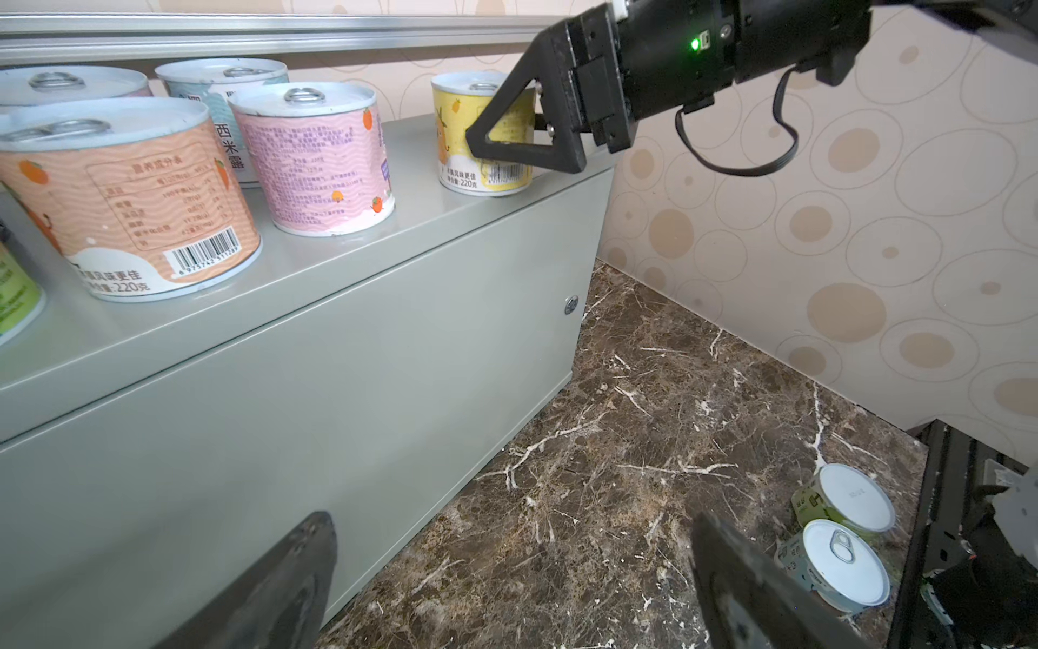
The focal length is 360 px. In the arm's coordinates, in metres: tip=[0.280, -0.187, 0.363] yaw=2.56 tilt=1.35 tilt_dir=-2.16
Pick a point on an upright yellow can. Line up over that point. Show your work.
Upright yellow can: pixel (456, 112)
Spot straight below the gripper: below the image
Offset right in the image ≈ -0.038 m
Offset up in the image ≈ 0.225 m
Image right, in the arm's axes = (cos(yaw), sin(yaw)) = (cos(2.56), sin(2.56)) = (-0.836, 0.549)
Image up, in the arm's axes = (-sin(yaw), cos(yaw)) = (-0.549, -0.836)
Move = offset right × image right + offset up × image up = -0.038 × (-0.836, 0.549) + 0.225 × (-0.549, -0.836) = (-0.092, -0.209) m
Target = tip + move = (0.280, -0.187) + (-0.092, -0.209) = (0.188, -0.396) m
Length of the move = √((-0.092)² + (-0.209)²) = 0.228 m
Already lined up (within 0.02 m)? 0.228 ≥ 0.02, so no
